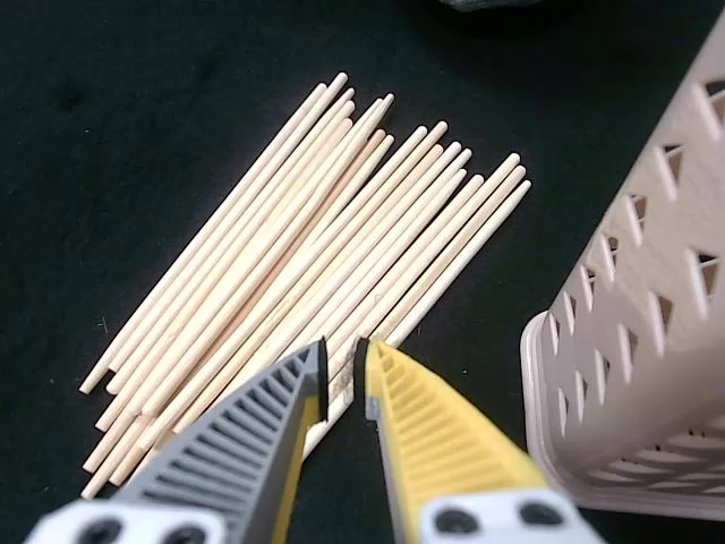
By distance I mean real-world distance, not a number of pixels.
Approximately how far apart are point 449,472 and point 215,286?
154mm

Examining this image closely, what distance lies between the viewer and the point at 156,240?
240 millimetres

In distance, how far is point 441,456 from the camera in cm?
9.9

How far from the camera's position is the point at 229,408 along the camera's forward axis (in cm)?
10.8

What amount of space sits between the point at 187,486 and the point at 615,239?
11.5 cm

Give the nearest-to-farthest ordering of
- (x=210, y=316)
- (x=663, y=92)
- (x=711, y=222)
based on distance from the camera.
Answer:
(x=711, y=222)
(x=210, y=316)
(x=663, y=92)

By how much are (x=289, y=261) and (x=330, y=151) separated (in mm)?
68

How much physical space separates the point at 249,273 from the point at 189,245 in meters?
0.035

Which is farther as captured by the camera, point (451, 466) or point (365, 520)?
point (365, 520)

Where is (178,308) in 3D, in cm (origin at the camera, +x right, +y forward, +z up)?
(-7.7, 21.7, -1.5)

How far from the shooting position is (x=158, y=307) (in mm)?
218

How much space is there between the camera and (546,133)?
0.271 metres

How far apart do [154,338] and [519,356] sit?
0.149 m

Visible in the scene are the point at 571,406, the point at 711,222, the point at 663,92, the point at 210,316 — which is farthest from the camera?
the point at 663,92

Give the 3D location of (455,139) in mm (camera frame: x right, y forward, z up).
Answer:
(50, 270, 70)

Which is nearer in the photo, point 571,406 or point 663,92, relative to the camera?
point 571,406

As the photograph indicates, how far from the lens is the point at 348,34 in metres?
0.320

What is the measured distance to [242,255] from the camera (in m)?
0.230

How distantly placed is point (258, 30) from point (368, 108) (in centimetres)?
10.2

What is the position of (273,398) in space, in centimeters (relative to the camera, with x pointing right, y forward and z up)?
(-2.0, 11.5, -2.8)

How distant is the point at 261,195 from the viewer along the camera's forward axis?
0.816 ft

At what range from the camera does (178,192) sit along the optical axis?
25.5 centimetres
